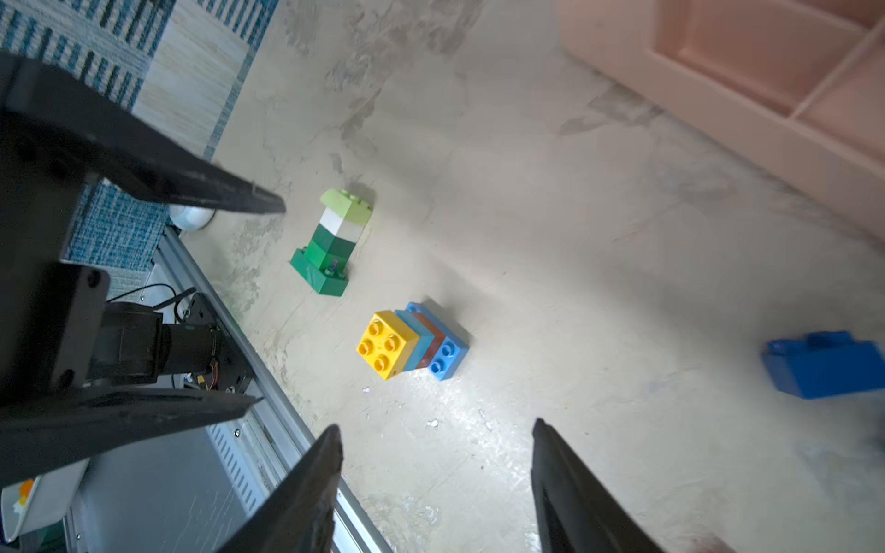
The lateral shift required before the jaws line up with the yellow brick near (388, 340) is 3.5 centimeters to the left.
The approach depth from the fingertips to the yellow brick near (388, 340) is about 11.0 centimeters.
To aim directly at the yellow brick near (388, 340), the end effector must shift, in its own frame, down.
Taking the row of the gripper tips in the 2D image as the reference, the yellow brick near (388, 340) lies above it.
